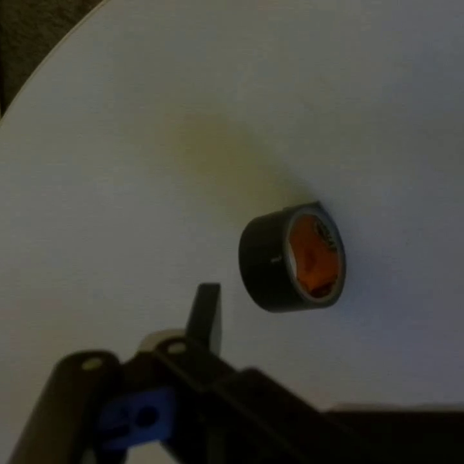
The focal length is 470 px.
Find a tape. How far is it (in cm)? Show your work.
Pixel: (285, 261)
Edge pixels: (285, 209), (298, 310)
Size in the image = sqrt((298 - 285)^2 + (310 - 209)^2) = 102 px
Real size ≈ 4.5 cm
Distance from the camera = focal length * real size / size in the image = 470 * 4.5 / 102 = 20.7 cm
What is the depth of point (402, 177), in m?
0.200
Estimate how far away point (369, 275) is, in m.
0.227
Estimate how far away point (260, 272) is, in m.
0.203
